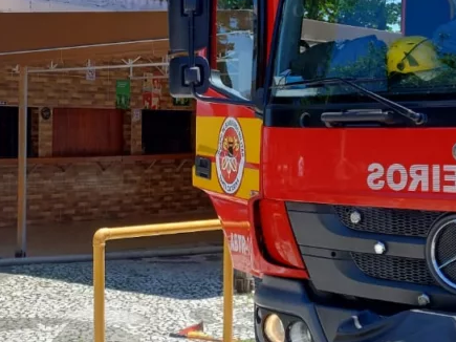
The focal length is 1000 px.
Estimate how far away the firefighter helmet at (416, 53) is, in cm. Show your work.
Edge pixels: (386, 60), (440, 60)
Actual size ≈ 22.6 cm
Apparent size = 440 - 386 = 54 px
Distance from the camera = focal length × actual size / apparent size = 1000 × 22.6 / 54 = 418.5 cm
